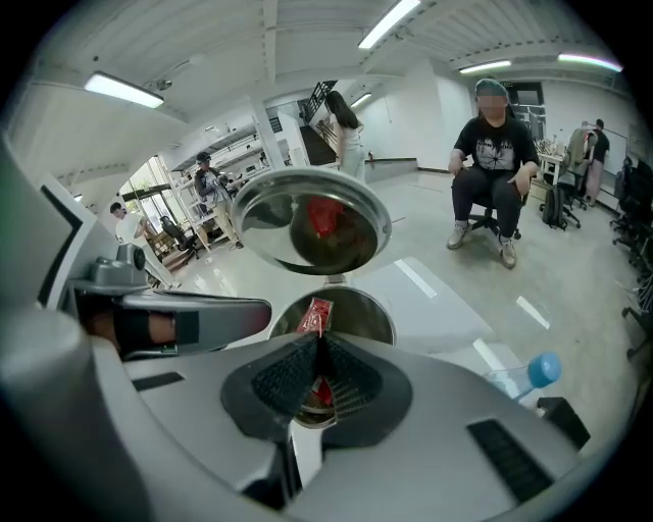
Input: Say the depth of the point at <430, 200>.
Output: Roughly 181.2 cm.
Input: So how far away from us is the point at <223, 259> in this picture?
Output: Roughly 218.6 cm.
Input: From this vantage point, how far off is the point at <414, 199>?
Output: Roughly 195.8 cm.
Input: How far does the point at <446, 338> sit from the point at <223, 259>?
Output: Roughly 268.3 cm.
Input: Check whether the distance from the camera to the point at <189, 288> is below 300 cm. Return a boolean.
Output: True
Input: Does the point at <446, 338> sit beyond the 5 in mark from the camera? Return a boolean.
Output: True
